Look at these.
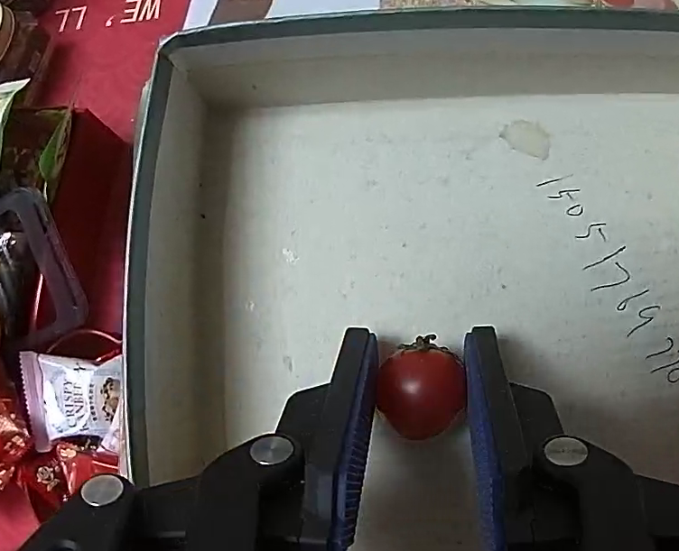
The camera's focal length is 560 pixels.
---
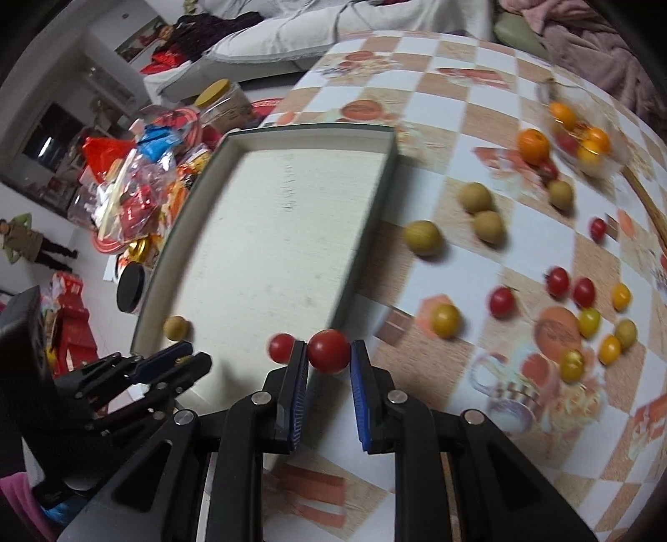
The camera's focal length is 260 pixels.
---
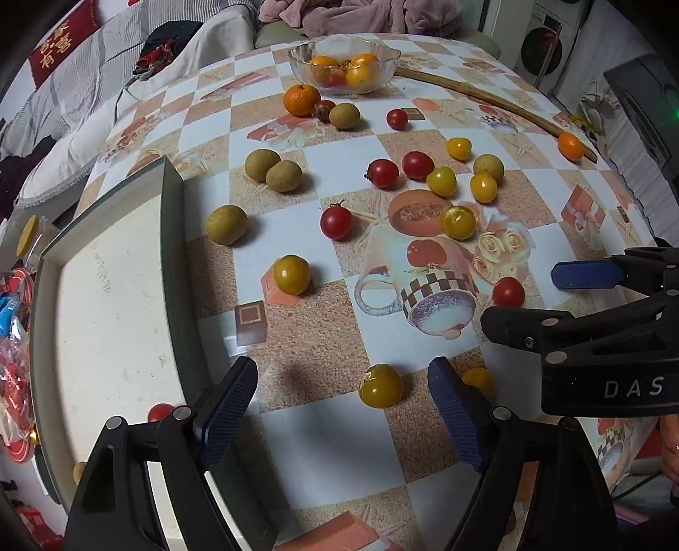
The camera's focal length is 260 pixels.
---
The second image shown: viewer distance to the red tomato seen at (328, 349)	11.1 cm
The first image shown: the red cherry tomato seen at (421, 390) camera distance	11.3 cm
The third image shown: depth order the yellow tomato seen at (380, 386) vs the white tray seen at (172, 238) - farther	The white tray
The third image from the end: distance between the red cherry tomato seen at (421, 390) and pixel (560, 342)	3.9 cm
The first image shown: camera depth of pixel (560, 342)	12.7 cm
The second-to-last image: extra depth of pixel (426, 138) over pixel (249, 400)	13.3 cm
